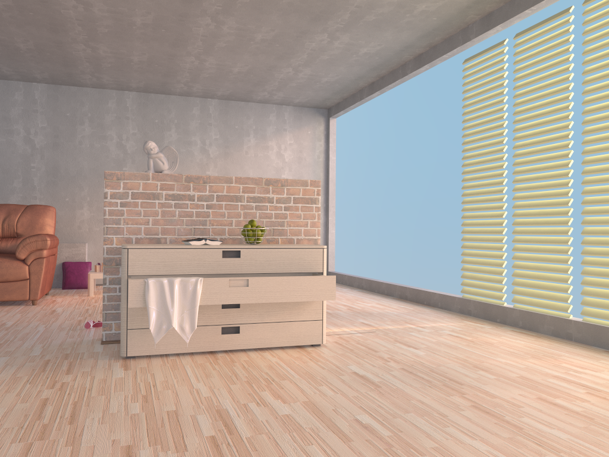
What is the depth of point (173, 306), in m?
2.663
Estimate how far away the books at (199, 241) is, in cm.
312.8
